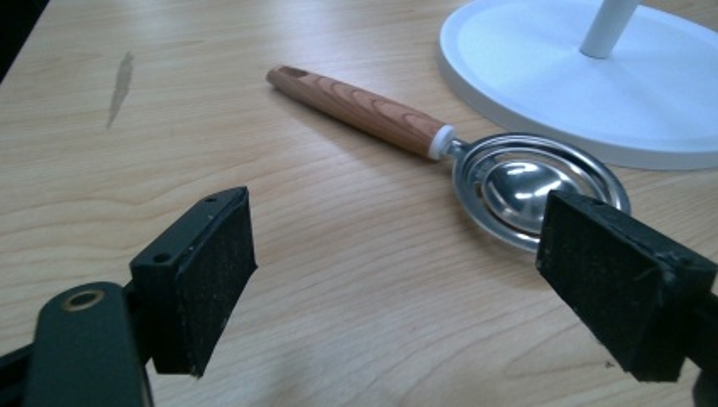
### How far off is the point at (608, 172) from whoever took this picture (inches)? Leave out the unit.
6.4

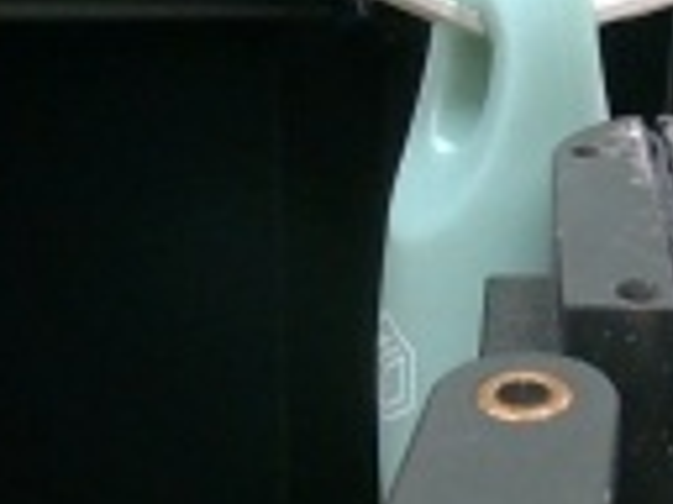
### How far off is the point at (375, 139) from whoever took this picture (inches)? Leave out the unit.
56.9

